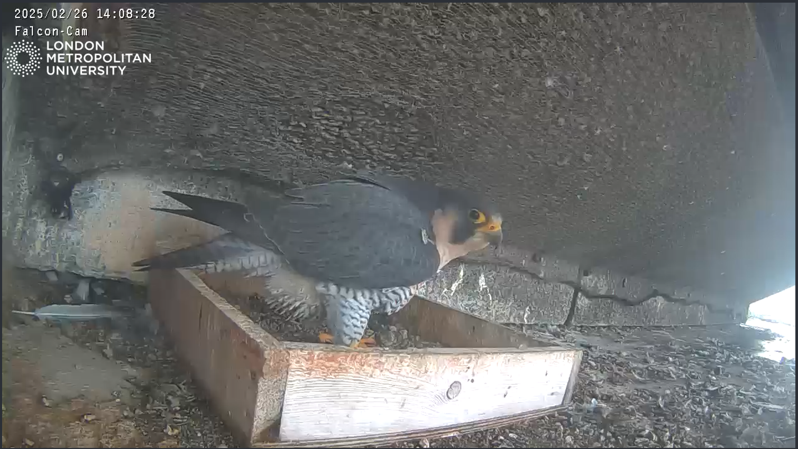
> How far from the camera would you say the peregrine falcon seen at (338, 244) is, in centimetres? Answer in JSON.
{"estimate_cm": 87.6}
> From end to end, how long is the peregrine falcon seen at (338, 244), in centimetres? Answer in JSON.
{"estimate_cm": 48.1}
